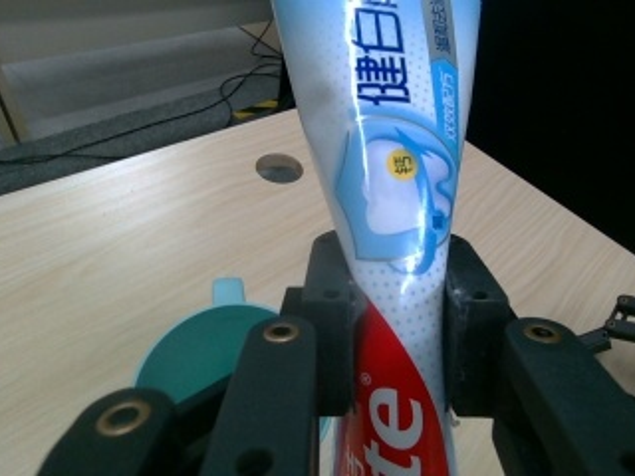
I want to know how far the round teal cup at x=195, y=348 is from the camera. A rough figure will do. 0.22 meters
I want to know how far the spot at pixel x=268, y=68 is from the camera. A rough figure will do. 2.05 meters
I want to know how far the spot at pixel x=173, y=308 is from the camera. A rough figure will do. 0.32 meters
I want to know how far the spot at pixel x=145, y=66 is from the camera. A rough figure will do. 1.80 meters
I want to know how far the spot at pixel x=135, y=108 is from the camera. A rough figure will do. 1.67 meters
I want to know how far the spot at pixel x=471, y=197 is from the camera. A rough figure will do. 0.47 meters
